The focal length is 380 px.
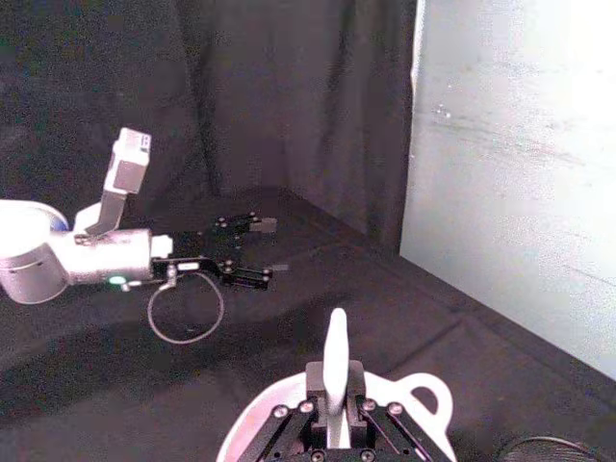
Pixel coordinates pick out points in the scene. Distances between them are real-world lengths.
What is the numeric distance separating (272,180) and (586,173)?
2.158ft

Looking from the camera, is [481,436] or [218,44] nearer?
[481,436]

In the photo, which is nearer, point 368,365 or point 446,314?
point 368,365

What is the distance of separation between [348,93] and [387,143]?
15.3 cm

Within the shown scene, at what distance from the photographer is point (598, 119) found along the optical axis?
24.21 inches

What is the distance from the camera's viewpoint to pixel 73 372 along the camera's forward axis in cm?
43.1

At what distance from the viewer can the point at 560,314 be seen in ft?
2.465

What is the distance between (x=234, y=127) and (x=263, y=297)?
47.4 centimetres

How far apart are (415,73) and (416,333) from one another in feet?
2.124

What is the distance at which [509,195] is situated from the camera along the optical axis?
2.538ft

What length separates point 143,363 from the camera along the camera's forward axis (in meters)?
0.442

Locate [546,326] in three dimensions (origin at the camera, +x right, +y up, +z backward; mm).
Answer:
(498, -198, -784)

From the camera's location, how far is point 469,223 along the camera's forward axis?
873 millimetres

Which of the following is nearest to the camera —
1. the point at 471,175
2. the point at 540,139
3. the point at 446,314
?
the point at 446,314

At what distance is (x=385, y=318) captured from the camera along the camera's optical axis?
50.8 cm

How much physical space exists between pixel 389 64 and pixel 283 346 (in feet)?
2.256

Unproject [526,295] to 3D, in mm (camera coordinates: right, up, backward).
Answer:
(466, -137, -800)

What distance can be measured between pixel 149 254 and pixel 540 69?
0.710 metres

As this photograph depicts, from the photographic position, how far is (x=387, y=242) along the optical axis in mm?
1047

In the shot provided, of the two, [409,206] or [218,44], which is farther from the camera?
[409,206]

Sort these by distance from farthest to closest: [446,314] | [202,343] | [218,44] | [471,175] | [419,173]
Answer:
[419,173]
[471,175]
[218,44]
[446,314]
[202,343]

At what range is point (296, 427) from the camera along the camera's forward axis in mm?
118

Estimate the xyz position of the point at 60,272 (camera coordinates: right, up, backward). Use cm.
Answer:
(-26.6, -4.4, -40.5)
